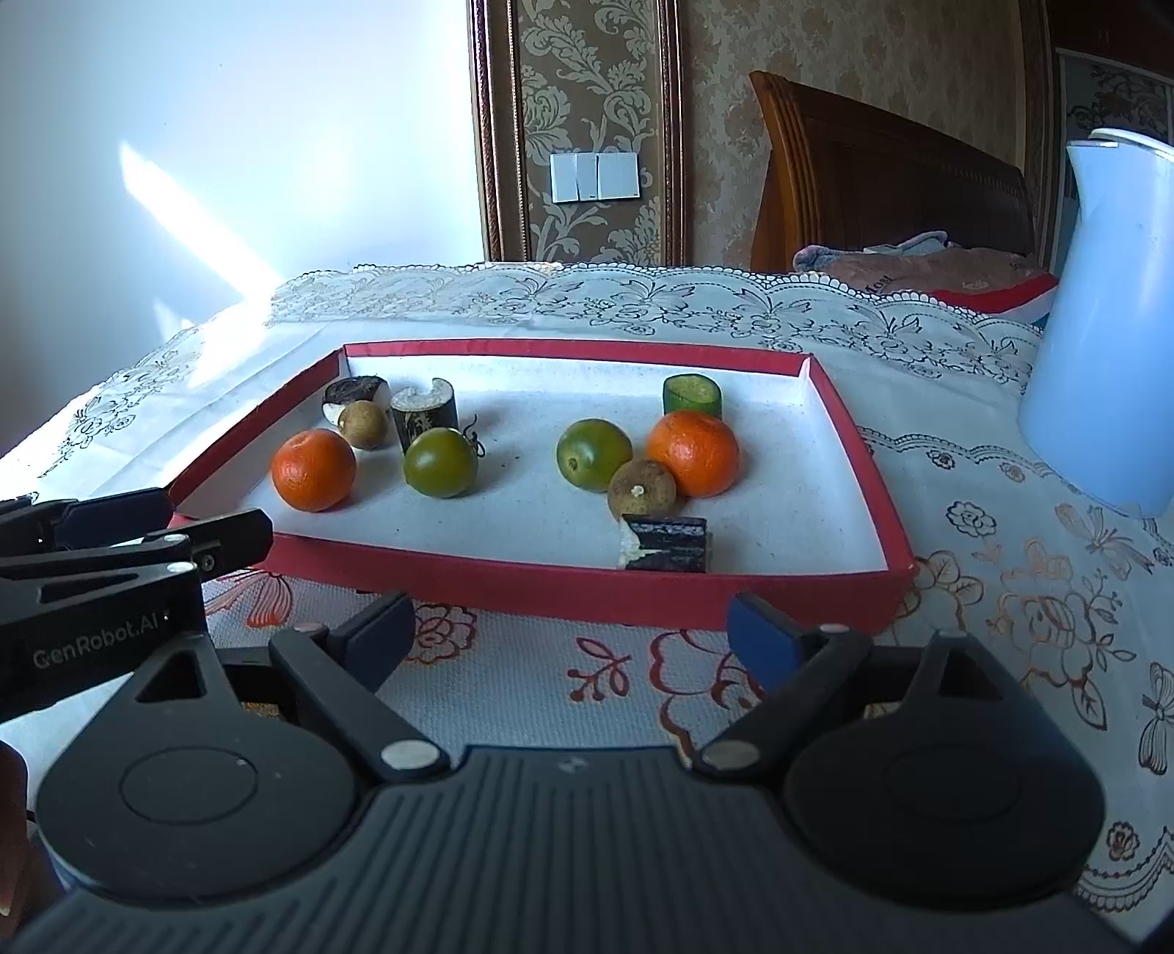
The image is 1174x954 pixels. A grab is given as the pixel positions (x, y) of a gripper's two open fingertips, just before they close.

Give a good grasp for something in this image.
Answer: [[382, 496], [511, 473]]

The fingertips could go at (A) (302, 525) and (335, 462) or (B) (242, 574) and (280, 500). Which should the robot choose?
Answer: A

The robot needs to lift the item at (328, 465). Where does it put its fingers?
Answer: [[253, 516], [390, 469]]

